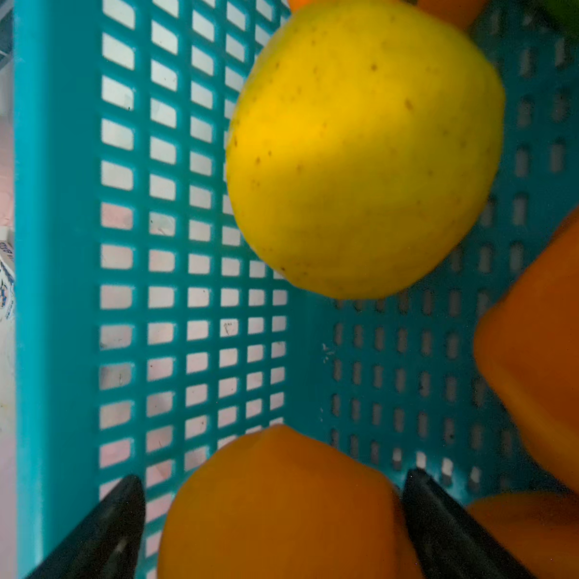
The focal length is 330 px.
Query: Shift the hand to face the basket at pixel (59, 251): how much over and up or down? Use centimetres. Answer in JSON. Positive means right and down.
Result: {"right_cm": -5.1, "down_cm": -6.2}
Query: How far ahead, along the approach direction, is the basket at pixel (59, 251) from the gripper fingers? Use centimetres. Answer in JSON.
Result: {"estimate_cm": 1.7}
